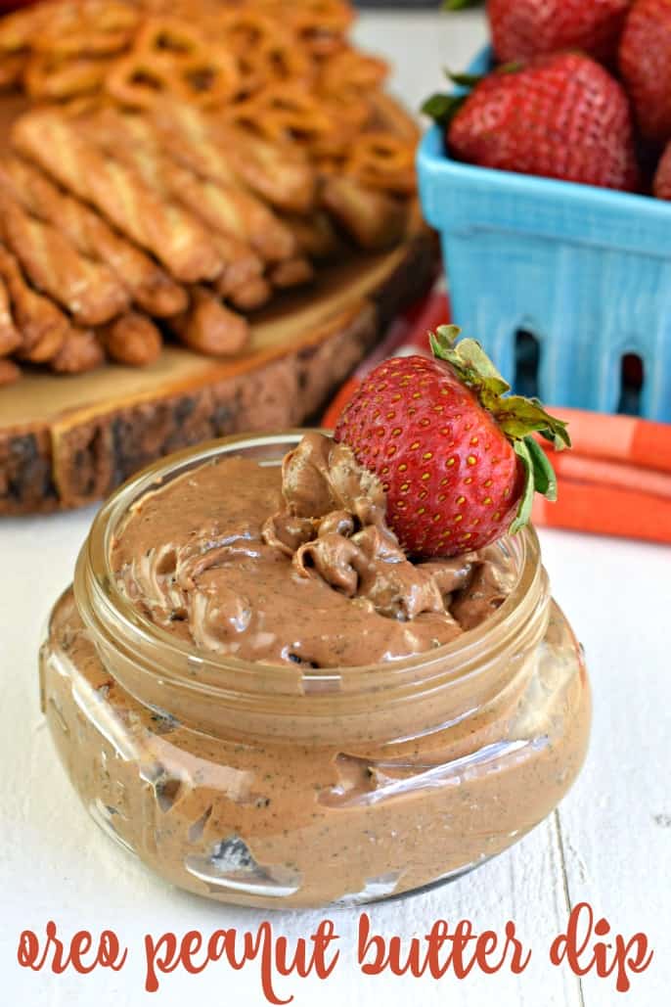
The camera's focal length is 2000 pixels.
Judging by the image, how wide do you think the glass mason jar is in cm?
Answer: 9.2
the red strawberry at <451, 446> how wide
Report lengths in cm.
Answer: 3.7
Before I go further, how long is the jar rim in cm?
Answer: 7.5
